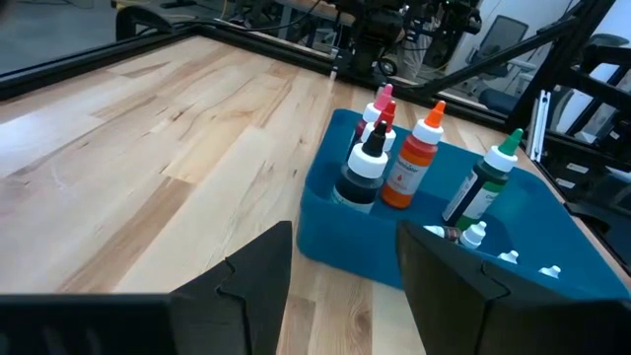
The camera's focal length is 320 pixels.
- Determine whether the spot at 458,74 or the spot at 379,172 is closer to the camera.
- The spot at 379,172.
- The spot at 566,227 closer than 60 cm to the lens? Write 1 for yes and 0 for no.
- 1
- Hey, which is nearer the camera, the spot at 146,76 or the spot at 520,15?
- The spot at 146,76.
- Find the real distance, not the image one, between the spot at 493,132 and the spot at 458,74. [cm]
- 15.0 cm.
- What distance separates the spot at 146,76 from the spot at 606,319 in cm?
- 53.9 cm.
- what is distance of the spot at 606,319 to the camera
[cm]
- 3.6 cm.
